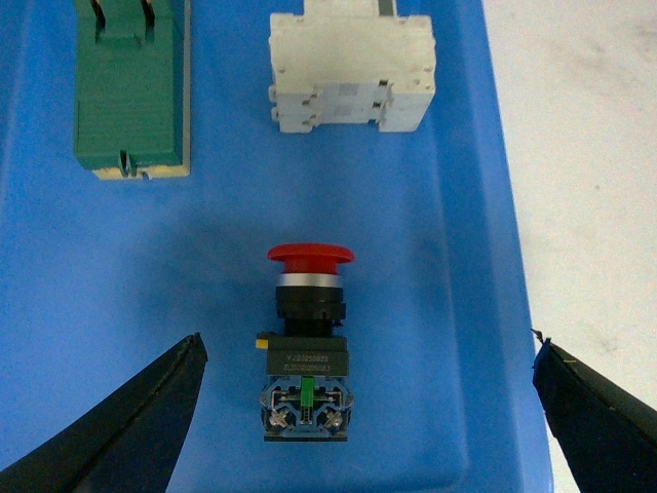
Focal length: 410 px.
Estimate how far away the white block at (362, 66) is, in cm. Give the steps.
True size: about 7.3 cm
Edges: (271, 66), (435, 66)
Size in the image = 435 - 271 = 164 px
Depth = focal length * true size / size in the image = 410 * 7.3 / 164 = 18.2 cm
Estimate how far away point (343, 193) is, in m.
0.203
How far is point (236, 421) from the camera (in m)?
0.176
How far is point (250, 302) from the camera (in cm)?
18.8
